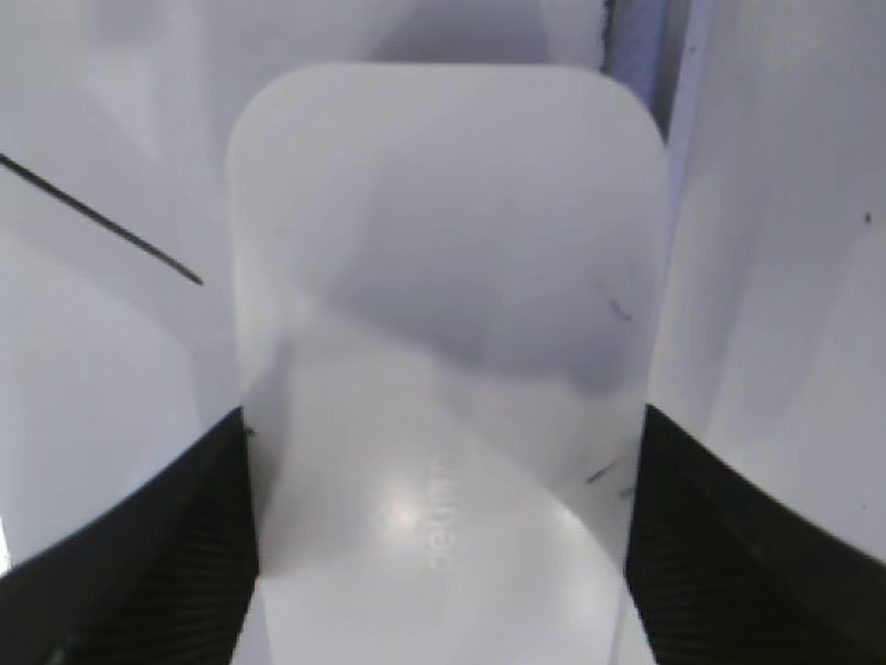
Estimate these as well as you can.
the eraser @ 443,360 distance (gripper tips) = 27 millimeters
